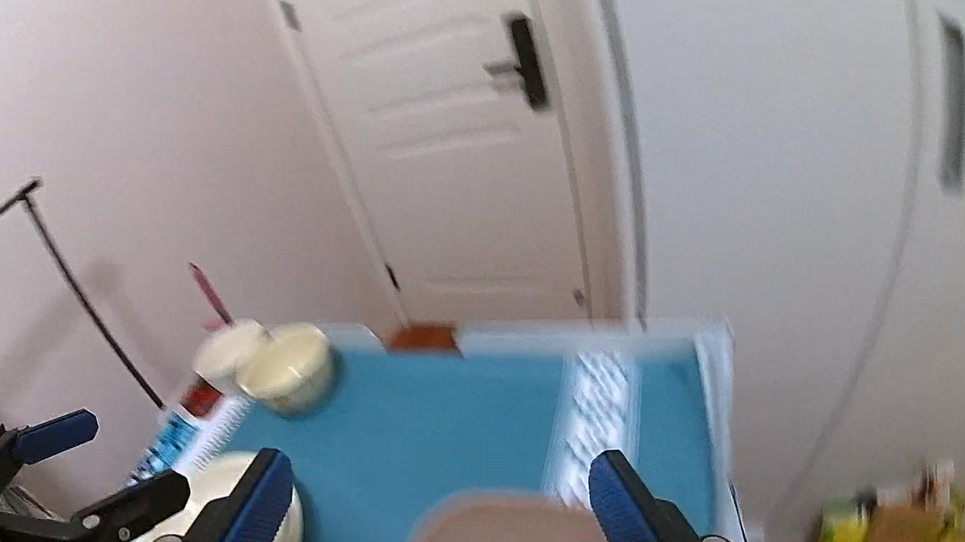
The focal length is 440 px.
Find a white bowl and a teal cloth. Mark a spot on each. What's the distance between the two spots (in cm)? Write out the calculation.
White bowl: pixel (287, 376), depth ~ 49.8 cm
Teal cloth: pixel (410, 431), depth ~ 43.6 cm
Gap in the image plane ~ 15.7 cm
Depth gap = 49.8 - 43.6 = 6.2 cm
Distance = sqrt(gap in the image plane**2 + depth gap**2) = sqrt(15.7**2 + 6.2**2) = 16.9 cm
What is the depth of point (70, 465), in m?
0.72
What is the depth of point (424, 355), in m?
0.52
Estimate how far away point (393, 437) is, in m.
0.43
